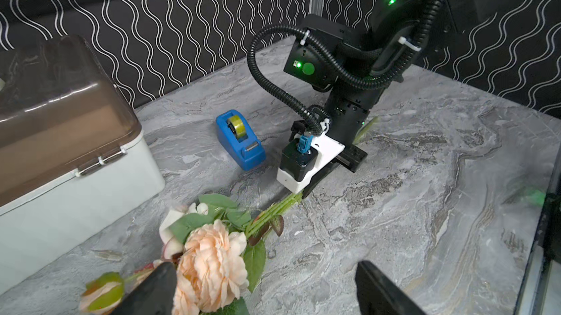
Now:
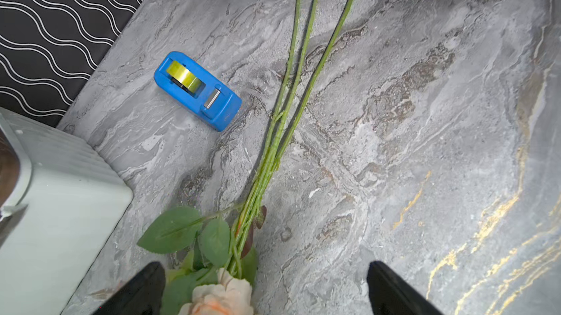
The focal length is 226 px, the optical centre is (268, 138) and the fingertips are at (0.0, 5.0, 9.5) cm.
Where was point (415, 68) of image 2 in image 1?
[379, 181]
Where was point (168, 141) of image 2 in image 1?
[203, 162]
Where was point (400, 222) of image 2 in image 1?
[351, 270]
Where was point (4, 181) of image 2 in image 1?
[130, 134]
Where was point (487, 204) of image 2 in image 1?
[406, 276]
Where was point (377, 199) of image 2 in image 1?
[340, 250]
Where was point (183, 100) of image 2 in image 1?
[230, 140]
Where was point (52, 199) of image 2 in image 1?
[135, 161]
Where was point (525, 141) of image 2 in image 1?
[433, 245]
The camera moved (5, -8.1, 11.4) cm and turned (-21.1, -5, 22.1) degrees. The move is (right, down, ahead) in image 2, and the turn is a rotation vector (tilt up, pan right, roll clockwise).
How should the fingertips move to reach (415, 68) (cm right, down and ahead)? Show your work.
Same point in image 1: (379, 181)
Lens distortion: small, but non-square pixels can throw off triangulation
Depth by eye ≈ 24.7 cm
Right of the camera ≈ 16.1 cm
Down from the camera ≈ -7.2 cm
From the fingertips = (right, down, depth) - fingertips = (16.1, -7.2, 24.7) - (0.0, 5.0, 9.5) = (16.1, -12.2, 15.2) cm
Would closing now pinch that exact spot? no
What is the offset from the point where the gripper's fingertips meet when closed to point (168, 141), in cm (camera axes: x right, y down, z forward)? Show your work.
Same point in image 1: (203, 162)
Lens distortion: small
Corrected for the turn = (203, 162) rotated by (21.1, 5, -22.1) degrees = (221, 99)
Parallax in x = 221 - 168 = 53 px
Pixels from centre = 221 - 268 = -47 px
Depth = (focal length · move right - pixels from centre · move ahead) / parallax = (226 · 5 - (-47) · 11.4) / 53 = (1130 - (-535.8)) / 53 = 1665.8 / 53 = 31.4 cm
Right of the camera = (x - centre x) · depth / focal length = (168 - 268) · 31.4 / 226 = -13.9 cm
Down from the camera = (y - centre y) · depth / focal length = (141 - 138) · 31.4 / 226 = 0.4 cm
From the fingertips = (right, down, depth) - fingertips = (-13.9, 0.4, 31.4) - (0.0, 5.0, 9.5) = (-13.9, -4.6, 21.9) cm
Would closing now pinch that exact spot? no
